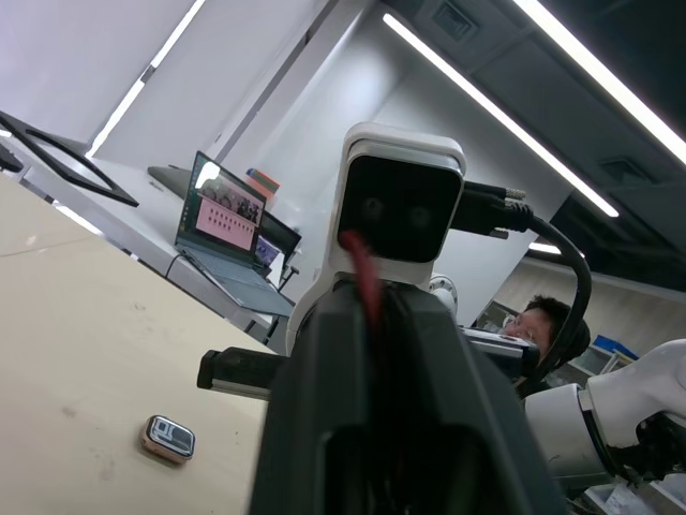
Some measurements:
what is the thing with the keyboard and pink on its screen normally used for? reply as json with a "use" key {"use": "computing tasks like browsing, typing and running programs"}
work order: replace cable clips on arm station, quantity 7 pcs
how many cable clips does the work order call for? 7 pcs
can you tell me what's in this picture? a tilted view from a robot's gripper shows a table with a small watch-like gadget on it, a laptop in the background, white robot parts and a person's head at the right.
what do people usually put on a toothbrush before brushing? toothpaste
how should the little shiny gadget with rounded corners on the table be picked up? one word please gently
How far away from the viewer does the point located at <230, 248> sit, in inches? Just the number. 43.8
